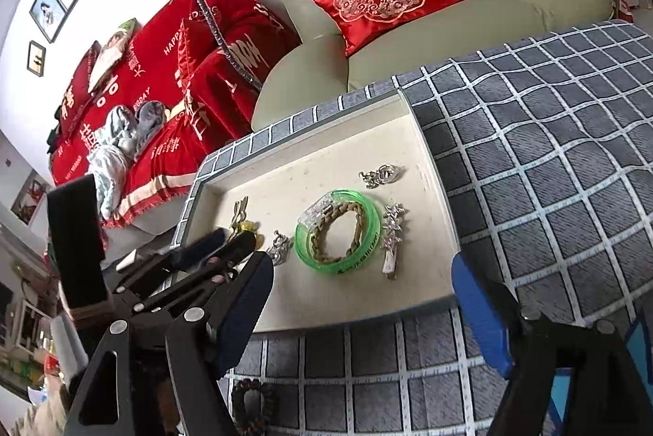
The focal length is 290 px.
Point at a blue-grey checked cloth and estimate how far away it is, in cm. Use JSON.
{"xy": [591, 168], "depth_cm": 17.3}
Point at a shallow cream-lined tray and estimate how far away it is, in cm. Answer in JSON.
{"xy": [289, 175], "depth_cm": 32.3}
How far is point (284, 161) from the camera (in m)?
0.337
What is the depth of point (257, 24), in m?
1.111
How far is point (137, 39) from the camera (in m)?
1.098
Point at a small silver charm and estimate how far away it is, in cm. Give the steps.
Location: (388, 172)
Endpoints: (363, 181), (401, 170)
Span in pixels = √((401 − 363)² + (181 − 170)²) = 40 px
Physical span ≈ 3.5 cm
Distance = focal length × physical span / span in pixels = 290 × 3.5 / 40 = 25.4 cm
